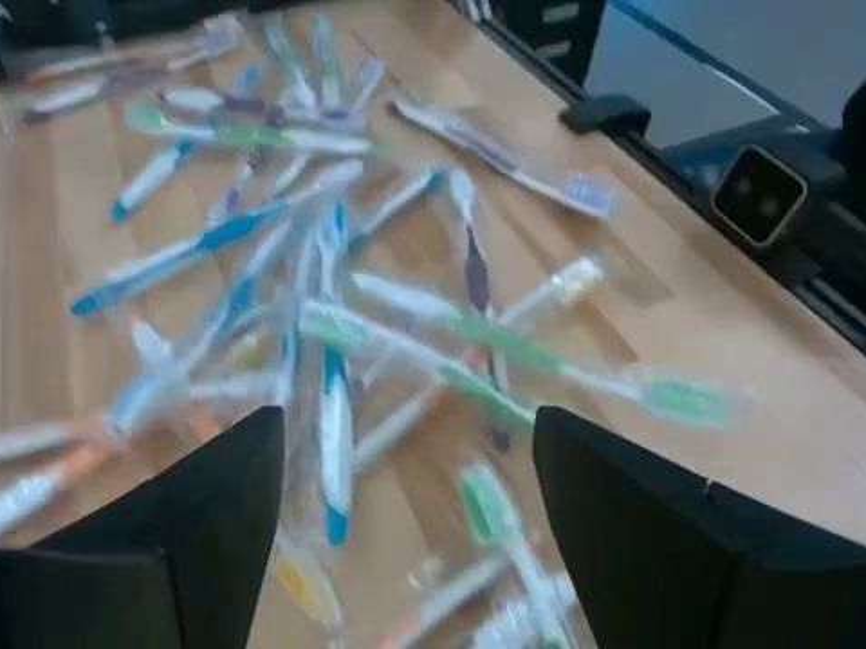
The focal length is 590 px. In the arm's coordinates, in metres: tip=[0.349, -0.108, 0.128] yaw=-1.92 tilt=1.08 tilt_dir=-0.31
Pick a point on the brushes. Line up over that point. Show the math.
Brushes: pixel (325, 343)
Where the gripper would land: (427, 631)
Offset right in the picture ≈ -0.037 m
Offset up in the picture ≈ 0.109 m
Picture right, in the arm's axes = (cos(yaw), sin(yaw)) = (cos(-1.92), sin(-1.92)) = (-0.342, -0.940)
Picture up, in the arm's axes = (-sin(yaw), cos(yaw)) = (0.940, -0.342)
Move = offset right × picture right + offset up × picture up = -0.037 × (-0.342, -0.940) + 0.109 × (0.940, -0.342) = (0.115, -0.002) m
Goal = tip + move = (0.349, -0.108) + (0.115, -0.002) = (0.464, -0.110) m
Distance to move = √(0.115² + (-0.002)²) = 0.115 m
Lined up before moving (within 0.02 m)? 0.115 ≥ 0.02, so no
